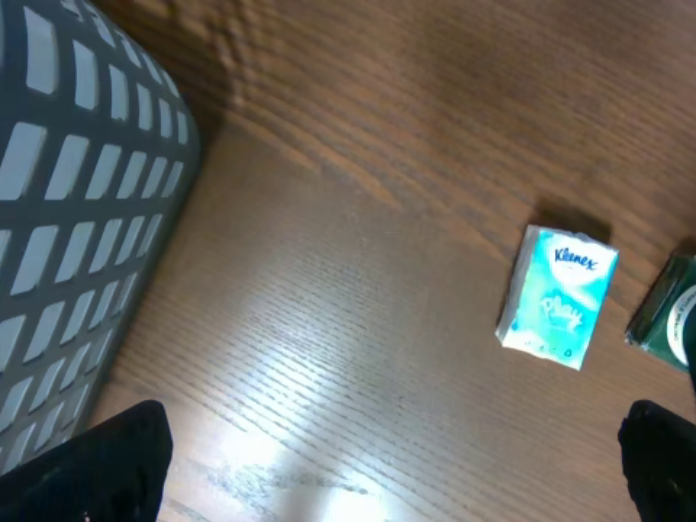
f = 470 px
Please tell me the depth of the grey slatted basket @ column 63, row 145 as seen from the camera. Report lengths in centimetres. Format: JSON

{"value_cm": 15.4}

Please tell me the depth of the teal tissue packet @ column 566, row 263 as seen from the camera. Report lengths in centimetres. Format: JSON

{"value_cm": 27.4}

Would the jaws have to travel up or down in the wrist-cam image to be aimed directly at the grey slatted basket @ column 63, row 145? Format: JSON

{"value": "up"}

